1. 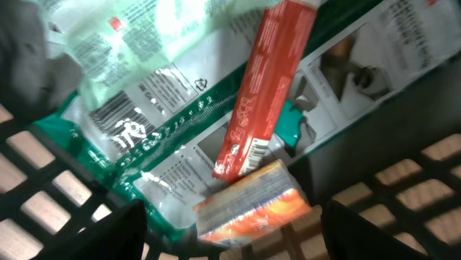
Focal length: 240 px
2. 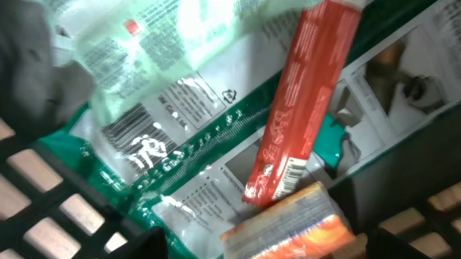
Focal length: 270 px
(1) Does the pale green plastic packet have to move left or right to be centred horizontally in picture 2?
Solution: right
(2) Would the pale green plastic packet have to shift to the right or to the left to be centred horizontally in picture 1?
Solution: right
